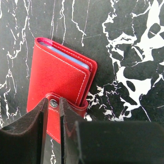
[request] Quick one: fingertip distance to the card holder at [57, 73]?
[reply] 29 mm.
